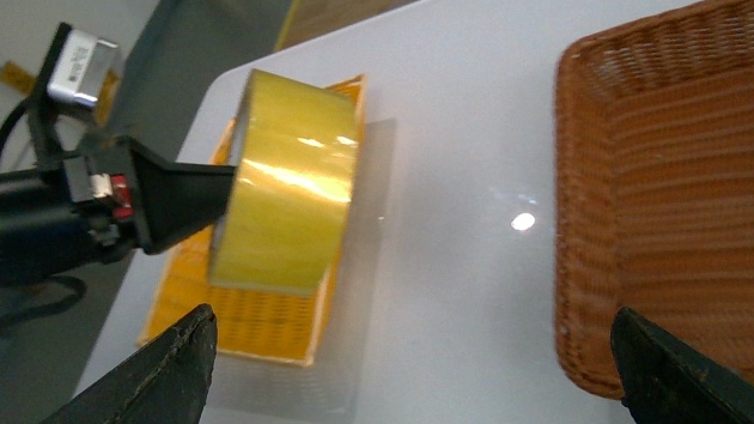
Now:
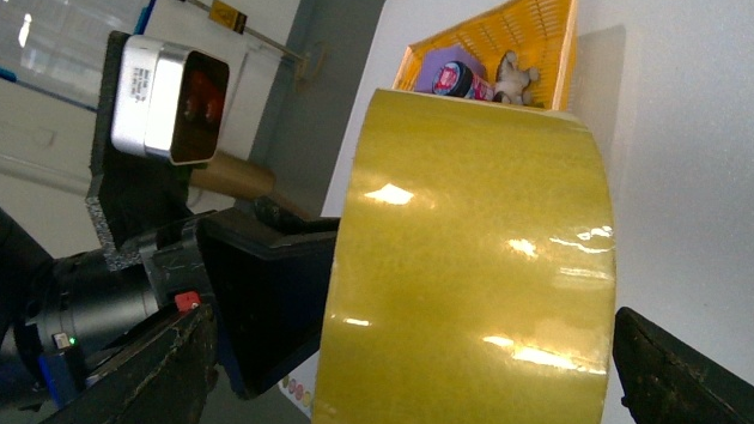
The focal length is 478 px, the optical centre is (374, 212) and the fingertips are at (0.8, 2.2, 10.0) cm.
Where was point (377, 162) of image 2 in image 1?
[263, 100]
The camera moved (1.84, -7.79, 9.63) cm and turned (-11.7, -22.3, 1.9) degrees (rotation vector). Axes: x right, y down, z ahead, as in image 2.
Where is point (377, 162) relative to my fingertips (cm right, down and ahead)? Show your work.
In image 1: (263, 100)
Lens distortion: small
With the camera's turn undone = (263, 100) rotated by (11.7, 22.3, -1.9) degrees = (446, -7)
Disparity in y = -7 - 162 = -169 px
Pixels from centre = -7 - 212 = -219 px
Depth = (focal length × move down - pixels from centre × move ahead) / disparity = (478 × (-7.79) - (-219) × 9.63) / (-169) = (-3723.62 - (-2108.97)) / (-169) = -1614.65 / (-169) = 9.6 cm
Right of the camera = (x - centre x) × depth / focal length = (377 - 374) × 9.6 / 478 = 0.1 cm
Down from the camera = (y - centre y) × depth / focal length = (162 - 212) × 9.6 / 478 = -1.0 cm
Offset = (right, down, depth) - fingertips = (0.1, -1.0, 9.6) - (0.8, 2.2, 10.0) = (-0.7, -3.2, -0.4) cm
Between the fingers? no
